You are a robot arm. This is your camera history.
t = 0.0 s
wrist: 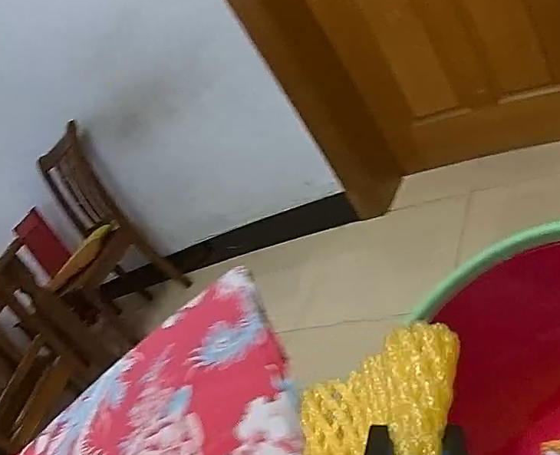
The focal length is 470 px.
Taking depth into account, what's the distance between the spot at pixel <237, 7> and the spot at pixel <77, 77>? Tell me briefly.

82 centimetres or so.

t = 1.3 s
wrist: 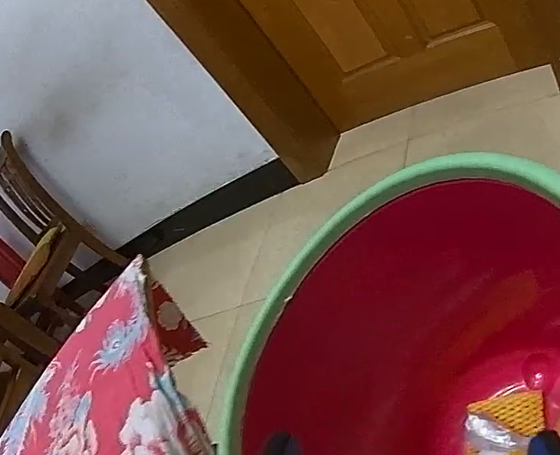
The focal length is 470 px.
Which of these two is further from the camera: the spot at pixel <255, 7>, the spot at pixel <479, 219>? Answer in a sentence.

That's the spot at pixel <255, 7>.

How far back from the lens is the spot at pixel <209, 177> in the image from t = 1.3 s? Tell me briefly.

Approximately 174 centimetres.

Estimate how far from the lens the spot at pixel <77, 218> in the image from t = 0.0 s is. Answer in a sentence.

The depth is 212 centimetres.

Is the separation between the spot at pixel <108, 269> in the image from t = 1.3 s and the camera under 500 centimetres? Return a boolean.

True

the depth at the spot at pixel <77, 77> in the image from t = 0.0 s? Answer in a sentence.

Its depth is about 175 centimetres.

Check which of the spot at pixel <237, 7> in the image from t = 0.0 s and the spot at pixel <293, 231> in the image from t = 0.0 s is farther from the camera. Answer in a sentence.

It's the spot at pixel <293, 231> in the image from t = 0.0 s.

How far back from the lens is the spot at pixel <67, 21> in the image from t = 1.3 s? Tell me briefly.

About 137 centimetres.

